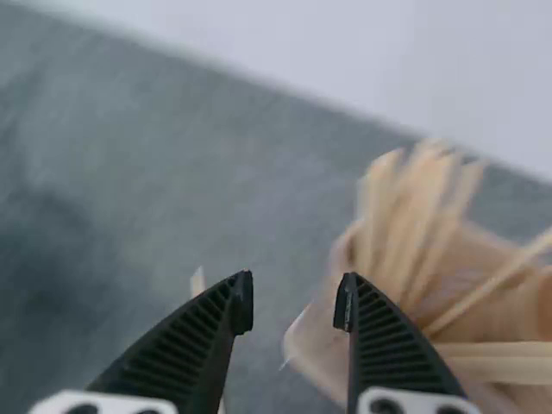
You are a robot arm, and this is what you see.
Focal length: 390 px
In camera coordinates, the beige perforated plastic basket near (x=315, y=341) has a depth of 24.7 cm.
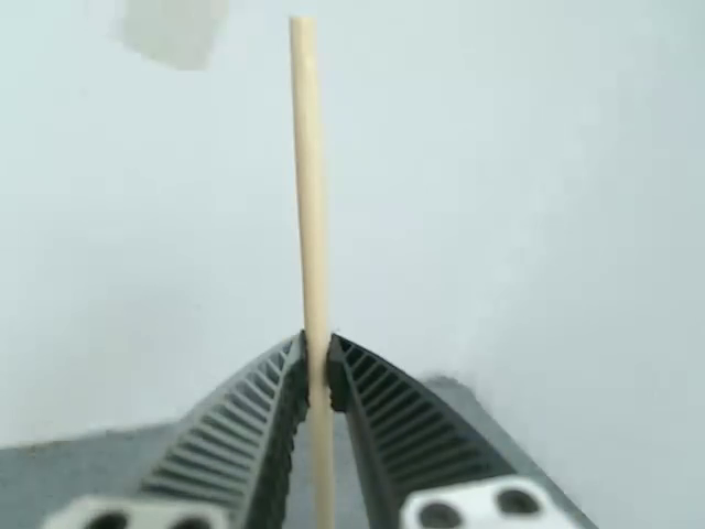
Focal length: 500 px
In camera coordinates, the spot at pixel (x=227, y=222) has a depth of 43.6 cm.
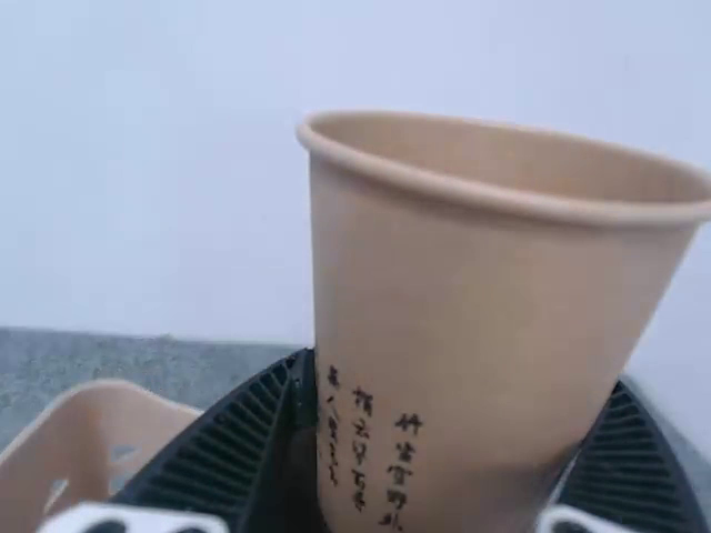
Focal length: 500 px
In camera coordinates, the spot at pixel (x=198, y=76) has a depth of 37.9 cm.
